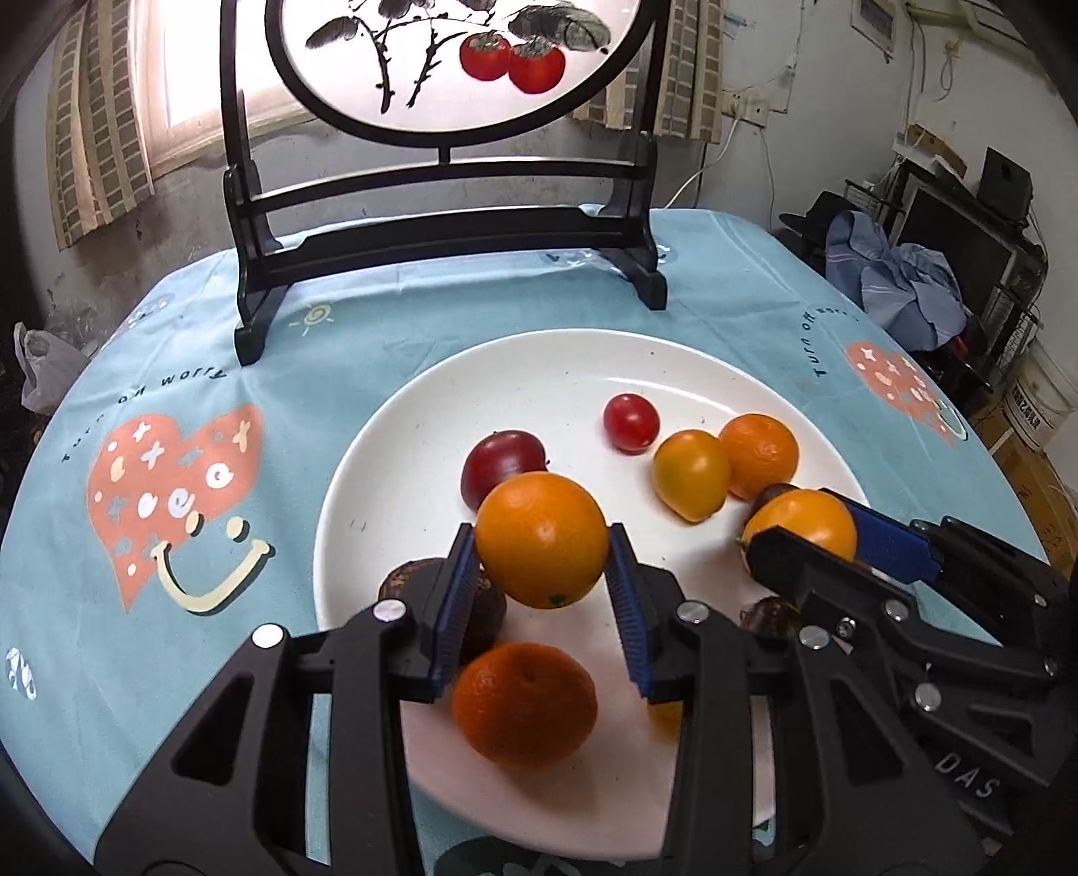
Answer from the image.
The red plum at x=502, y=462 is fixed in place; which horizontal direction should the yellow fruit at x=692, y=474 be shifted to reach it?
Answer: left
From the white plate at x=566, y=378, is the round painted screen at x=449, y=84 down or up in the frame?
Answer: up
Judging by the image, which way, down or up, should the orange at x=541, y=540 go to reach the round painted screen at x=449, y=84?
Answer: up
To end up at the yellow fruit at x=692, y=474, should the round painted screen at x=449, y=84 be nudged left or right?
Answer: right
